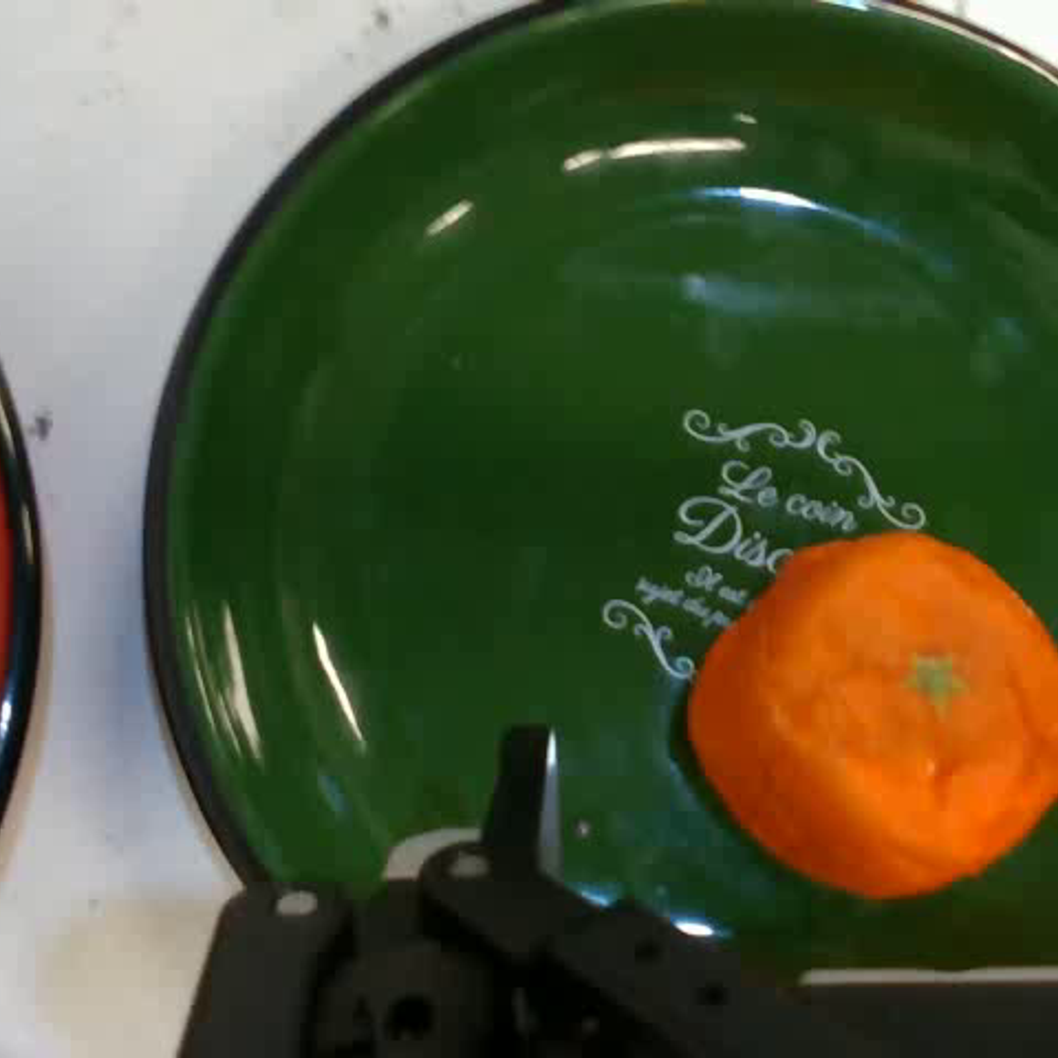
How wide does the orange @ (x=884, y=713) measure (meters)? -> 0.064 meters
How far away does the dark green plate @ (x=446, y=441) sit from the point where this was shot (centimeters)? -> 26.6 centimeters
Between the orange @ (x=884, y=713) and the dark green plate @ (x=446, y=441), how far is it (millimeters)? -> 103 millimeters
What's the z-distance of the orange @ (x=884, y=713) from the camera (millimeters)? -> 215 millimeters
